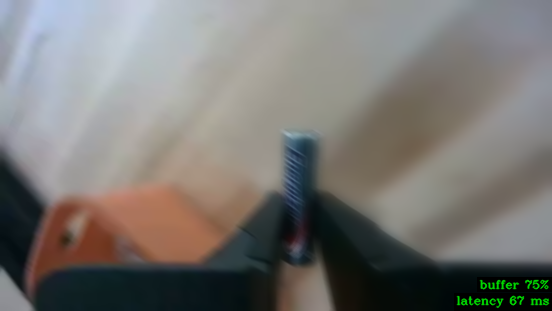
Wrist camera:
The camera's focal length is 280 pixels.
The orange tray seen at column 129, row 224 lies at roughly 5.8 in from the camera.
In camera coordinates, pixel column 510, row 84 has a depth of 5.0 in.
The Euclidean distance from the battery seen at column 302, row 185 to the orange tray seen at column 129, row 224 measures 4.3 in.
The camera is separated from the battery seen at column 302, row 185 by 3.5 in.
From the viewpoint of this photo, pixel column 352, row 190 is 6.3 in away.
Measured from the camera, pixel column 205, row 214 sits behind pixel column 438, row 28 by 2.6 in.
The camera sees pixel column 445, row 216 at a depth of 5.7 in.
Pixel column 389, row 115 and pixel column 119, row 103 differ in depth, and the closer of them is pixel column 389, row 115.
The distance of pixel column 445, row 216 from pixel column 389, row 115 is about 2.4 in.
